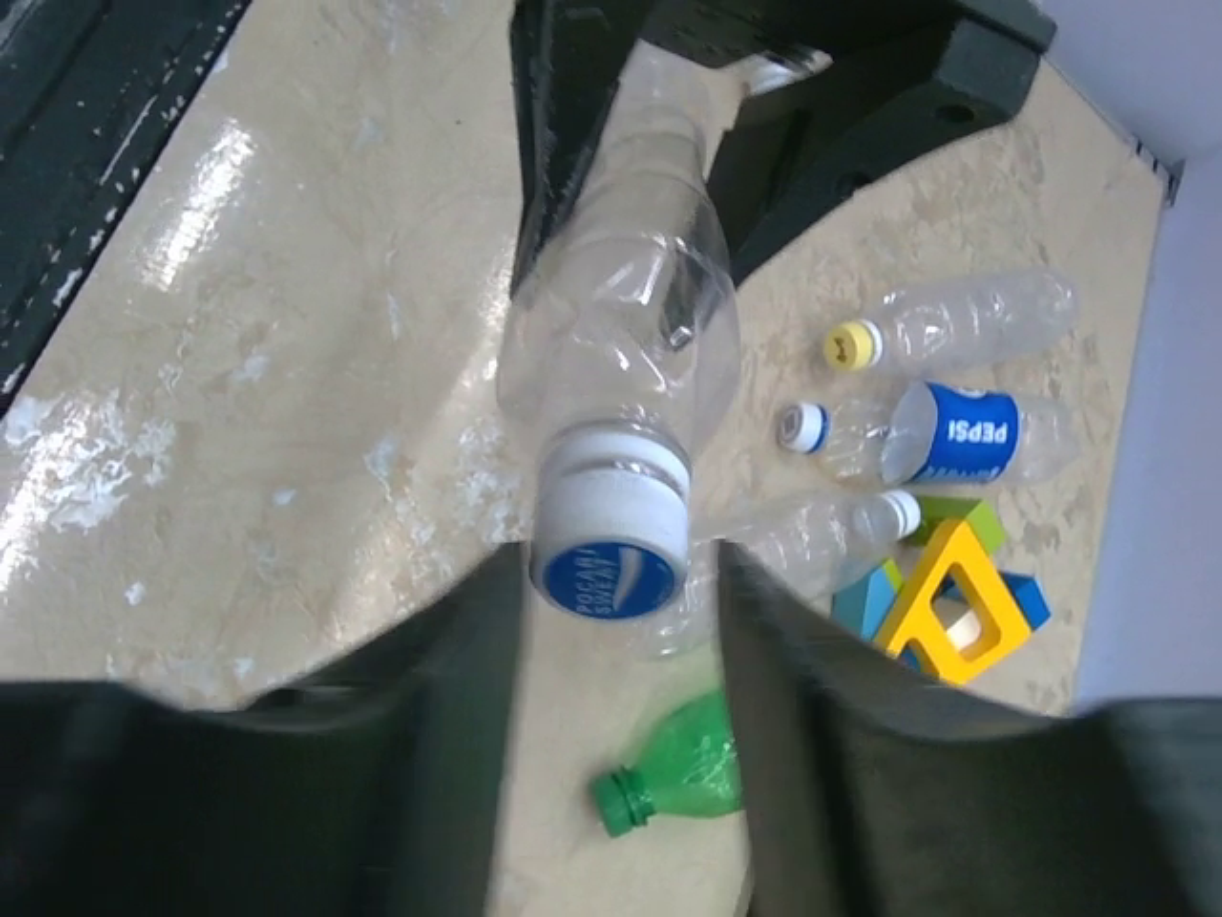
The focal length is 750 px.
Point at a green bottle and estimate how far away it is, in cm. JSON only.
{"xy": [684, 772], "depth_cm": 38.1}
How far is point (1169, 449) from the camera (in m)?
0.64
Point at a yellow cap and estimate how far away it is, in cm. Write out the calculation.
Position in the image: (850, 344)
Opposite edges: (825, 345), (877, 345)
Span in the image = 877 − 825 = 52 px
True span ≈ 3.1 cm
Distance from the camera = focal length × true span ÷ span in the image = 750 × 3.1 ÷ 52 = 44.7 cm
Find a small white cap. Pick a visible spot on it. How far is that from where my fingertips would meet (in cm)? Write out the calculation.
Where the fingertips would meet: pixel (619, 560), depth ≈ 14.9 cm
Small white cap: pixel (804, 425), depth ≈ 45.1 cm
Forward = object depth − fingertip depth = 45.1 − 14.9 = 30.2 cm
Right of the fingertips ≈ 10.8 cm
Down from the fingertips ≈ -4.5 cm
Distance = √(forward² + right² + down²) = √(30.2² + 10.8² + (-4.5)²) = 32.4 cm
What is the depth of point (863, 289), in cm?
52.0
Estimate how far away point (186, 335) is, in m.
0.33
